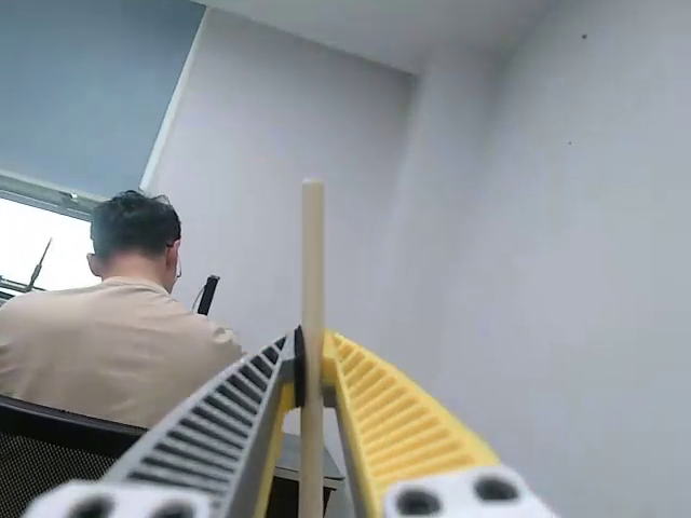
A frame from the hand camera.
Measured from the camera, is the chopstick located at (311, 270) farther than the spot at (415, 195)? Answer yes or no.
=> no
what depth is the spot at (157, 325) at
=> about 84 centimeters
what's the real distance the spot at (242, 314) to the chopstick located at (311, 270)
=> about 206 centimeters
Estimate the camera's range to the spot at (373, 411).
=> about 10 centimeters
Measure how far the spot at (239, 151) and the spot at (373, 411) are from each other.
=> about 231 centimeters
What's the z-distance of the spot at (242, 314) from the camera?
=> about 213 centimeters
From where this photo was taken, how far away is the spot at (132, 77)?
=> about 231 centimeters
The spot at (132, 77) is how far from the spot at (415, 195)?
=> about 143 centimeters
